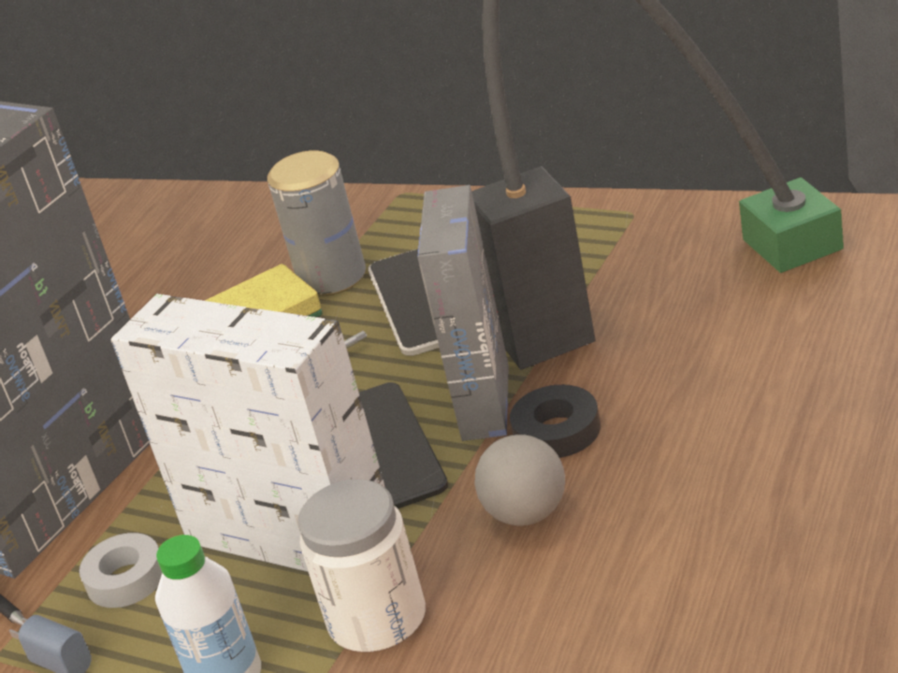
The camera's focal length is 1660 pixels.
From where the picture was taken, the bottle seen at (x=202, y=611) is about 1.10 metres away.
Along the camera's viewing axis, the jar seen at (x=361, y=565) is 1.11 metres out.
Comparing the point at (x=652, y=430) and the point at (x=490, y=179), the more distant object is the point at (x=490, y=179).
